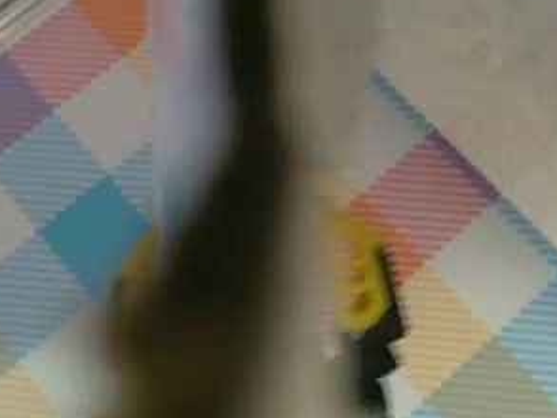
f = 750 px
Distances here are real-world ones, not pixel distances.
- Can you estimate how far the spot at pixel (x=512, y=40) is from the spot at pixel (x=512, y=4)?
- 0.034 meters
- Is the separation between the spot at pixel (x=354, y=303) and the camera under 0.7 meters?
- Yes
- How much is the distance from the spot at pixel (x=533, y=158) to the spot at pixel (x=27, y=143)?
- 0.461 meters
